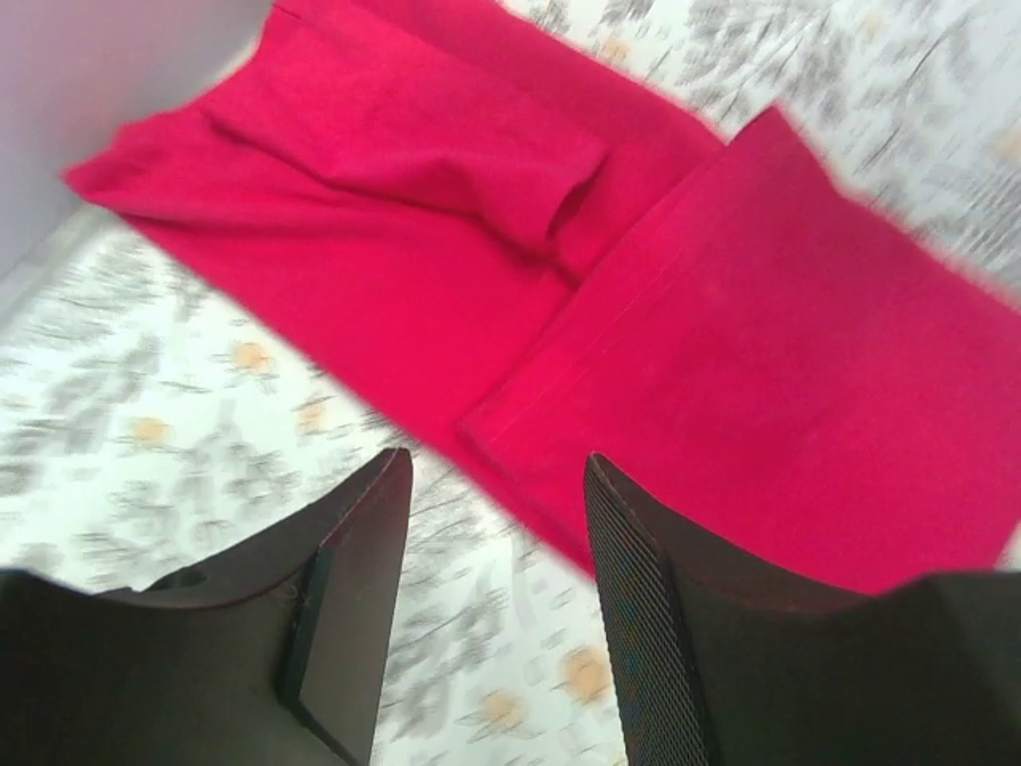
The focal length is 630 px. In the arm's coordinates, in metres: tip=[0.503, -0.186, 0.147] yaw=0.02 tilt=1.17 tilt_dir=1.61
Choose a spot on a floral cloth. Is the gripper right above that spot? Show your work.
Floral cloth: pixel (165, 430)
Going straight down, the gripper lands at: (510, 514)
Error right in the image ≈ -0.160 m
Error up in the image ≈ 0.038 m
Image right, in the arm's axes = (cos(yaw), sin(yaw)) = (cos(0.02), sin(0.02)) = (1.000, 0.020)
Image up, in the arm's axes = (-sin(yaw), cos(yaw)) = (-0.020, 1.000)
Move = error right * image right + error up * image up = -0.160 * (1.000, 0.020) + 0.038 * (-0.020, 1.000) = (-0.161, 0.035) m
Target = tip + move = (0.503, -0.186) + (-0.161, 0.035) = (0.342, -0.151) m
Distance to move = sqrt((-0.161)^2 + 0.035^2) = 0.165 m
Lined up (within 0.02 m)? 0.165 >= 0.02, so no
